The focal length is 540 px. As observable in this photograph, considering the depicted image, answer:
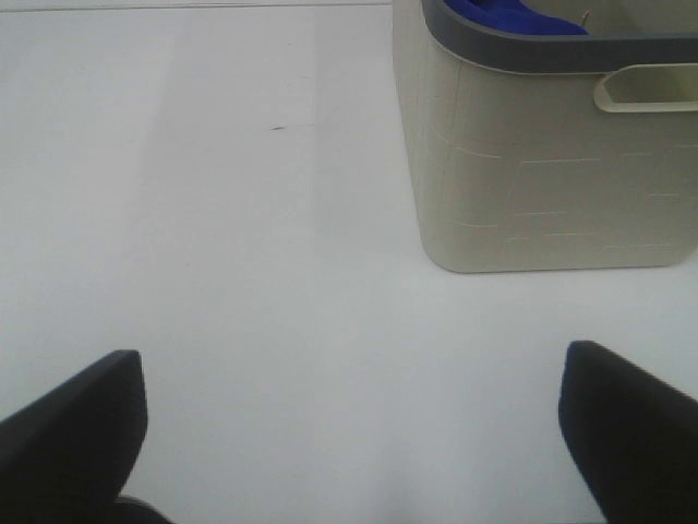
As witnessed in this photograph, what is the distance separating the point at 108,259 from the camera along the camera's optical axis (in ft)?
1.467

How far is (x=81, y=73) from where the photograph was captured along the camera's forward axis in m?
0.609

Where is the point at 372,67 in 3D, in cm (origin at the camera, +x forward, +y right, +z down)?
(60.8, 2.6, -19.6)

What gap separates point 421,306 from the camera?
41.3 cm

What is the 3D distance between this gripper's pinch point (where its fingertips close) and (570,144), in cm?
24.3

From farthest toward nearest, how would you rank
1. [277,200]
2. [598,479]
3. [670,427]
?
[277,200] → [598,479] → [670,427]

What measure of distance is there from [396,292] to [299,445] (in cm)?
13.5

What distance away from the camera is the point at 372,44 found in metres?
0.635

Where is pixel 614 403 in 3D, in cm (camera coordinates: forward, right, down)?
(10.0, 4.8, 2.9)

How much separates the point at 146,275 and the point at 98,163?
150 millimetres

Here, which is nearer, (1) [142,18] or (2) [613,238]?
(2) [613,238]

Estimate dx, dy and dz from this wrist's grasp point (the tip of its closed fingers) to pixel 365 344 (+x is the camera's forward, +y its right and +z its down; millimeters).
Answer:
(274, 12, 42)

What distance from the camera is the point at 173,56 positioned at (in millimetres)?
627

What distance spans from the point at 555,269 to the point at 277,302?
0.712 feet

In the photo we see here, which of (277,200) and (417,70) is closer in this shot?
(417,70)

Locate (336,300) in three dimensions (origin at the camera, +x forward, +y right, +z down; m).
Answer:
(0.418, -0.010, 0.044)

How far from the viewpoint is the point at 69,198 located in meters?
0.490

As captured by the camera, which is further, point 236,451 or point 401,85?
point 401,85

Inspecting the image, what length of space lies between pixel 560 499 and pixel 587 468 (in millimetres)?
254

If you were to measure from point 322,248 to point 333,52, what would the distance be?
0.929 feet

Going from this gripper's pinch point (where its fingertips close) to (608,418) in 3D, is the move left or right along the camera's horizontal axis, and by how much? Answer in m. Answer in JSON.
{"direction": "right", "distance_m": 0.048}

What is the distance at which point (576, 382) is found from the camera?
4.49 inches

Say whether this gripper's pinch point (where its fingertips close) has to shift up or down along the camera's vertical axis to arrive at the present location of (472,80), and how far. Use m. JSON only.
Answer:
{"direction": "up", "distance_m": 0.115}

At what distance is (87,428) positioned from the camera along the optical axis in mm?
95

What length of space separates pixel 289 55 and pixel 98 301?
0.352m

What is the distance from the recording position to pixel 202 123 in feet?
1.810

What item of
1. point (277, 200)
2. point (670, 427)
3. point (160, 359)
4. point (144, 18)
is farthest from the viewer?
point (144, 18)
